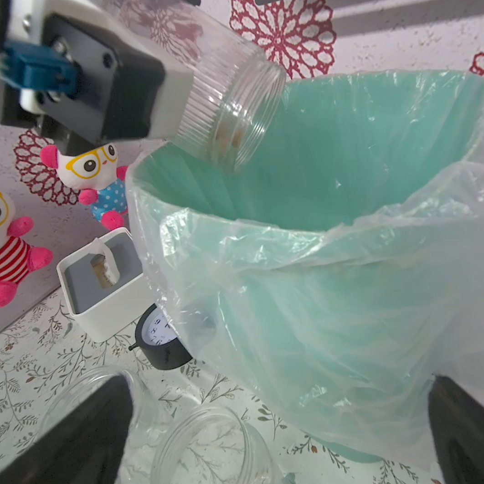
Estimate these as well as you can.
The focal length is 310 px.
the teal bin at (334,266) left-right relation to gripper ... right
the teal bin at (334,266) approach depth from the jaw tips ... 1.3 inches
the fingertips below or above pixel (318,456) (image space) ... above
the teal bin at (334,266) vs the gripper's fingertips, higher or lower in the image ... higher
